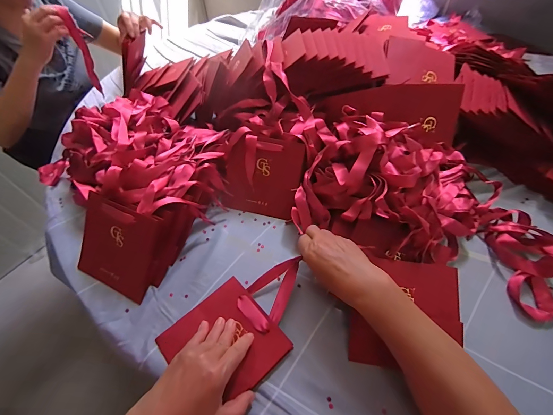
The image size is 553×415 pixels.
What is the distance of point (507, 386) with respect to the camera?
408 mm

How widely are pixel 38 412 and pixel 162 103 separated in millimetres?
1292

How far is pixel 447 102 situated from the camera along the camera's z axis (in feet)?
1.624

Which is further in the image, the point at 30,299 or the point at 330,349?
the point at 30,299

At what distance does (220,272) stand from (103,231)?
0.637ft

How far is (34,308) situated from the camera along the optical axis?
150.4cm

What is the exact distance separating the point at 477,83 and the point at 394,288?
0.482 meters

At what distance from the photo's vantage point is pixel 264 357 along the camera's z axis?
0.364 meters

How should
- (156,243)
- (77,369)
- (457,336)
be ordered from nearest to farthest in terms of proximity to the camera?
1. (457,336)
2. (156,243)
3. (77,369)

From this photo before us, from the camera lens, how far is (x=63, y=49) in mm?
838

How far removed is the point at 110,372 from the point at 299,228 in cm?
115.4

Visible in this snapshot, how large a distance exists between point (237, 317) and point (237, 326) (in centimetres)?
1.2

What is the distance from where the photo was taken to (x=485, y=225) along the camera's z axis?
1.564 ft

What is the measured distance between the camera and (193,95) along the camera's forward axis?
0.605 m

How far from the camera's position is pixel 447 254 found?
408mm

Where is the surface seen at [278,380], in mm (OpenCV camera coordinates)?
(2, 225, 356)

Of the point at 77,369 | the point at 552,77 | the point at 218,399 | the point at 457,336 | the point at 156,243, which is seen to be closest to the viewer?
the point at 218,399

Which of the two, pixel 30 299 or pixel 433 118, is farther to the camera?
pixel 30 299

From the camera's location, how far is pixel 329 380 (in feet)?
1.167

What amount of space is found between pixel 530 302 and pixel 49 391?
155.8 centimetres

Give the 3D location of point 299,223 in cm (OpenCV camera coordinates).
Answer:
(4.0, 2.7, 46.5)

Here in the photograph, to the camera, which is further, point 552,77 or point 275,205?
point 552,77

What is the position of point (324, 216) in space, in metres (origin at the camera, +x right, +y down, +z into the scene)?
(0.081, 0.014, 0.460)
